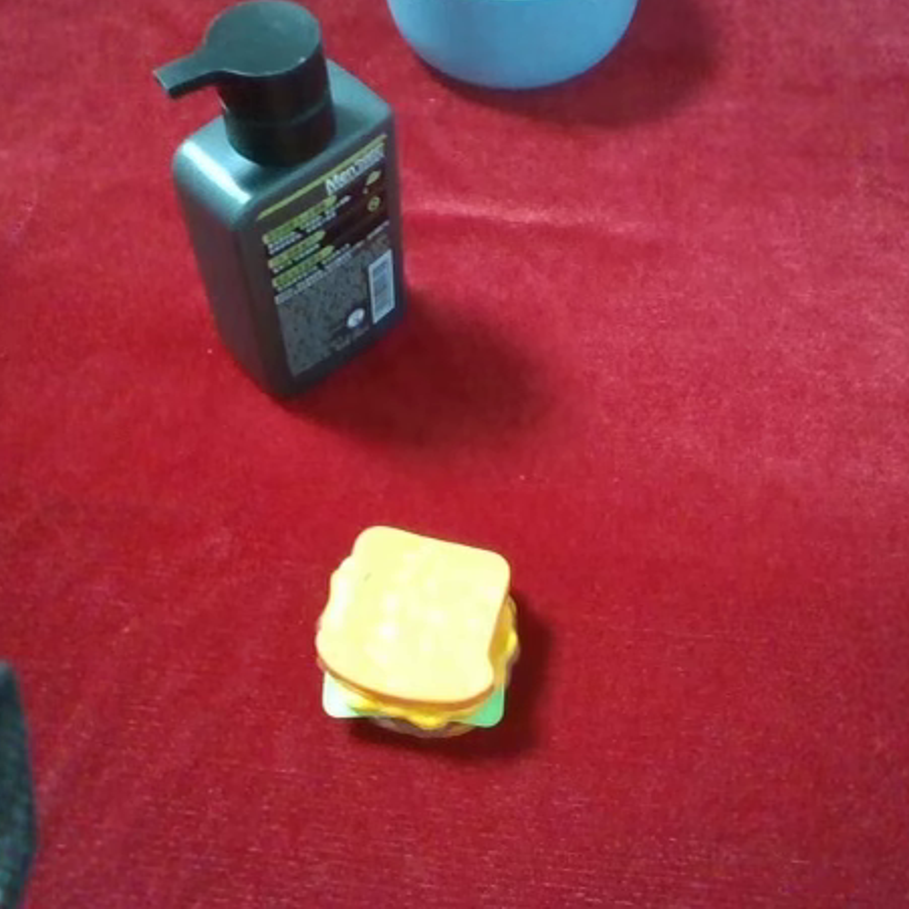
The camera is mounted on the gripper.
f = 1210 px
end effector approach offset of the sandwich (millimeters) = 201
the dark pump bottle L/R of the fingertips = left
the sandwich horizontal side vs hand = left
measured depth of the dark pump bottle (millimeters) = 349
